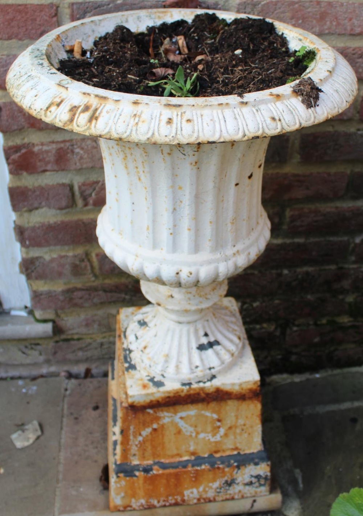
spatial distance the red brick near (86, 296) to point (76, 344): 0.5 ft
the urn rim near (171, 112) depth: 3.6 ft
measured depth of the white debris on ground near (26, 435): 5.5 ft
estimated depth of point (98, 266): 5.5 ft
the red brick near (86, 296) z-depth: 5.7 ft
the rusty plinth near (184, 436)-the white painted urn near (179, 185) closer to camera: the white painted urn
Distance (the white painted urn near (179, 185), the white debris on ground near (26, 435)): 2.5 ft
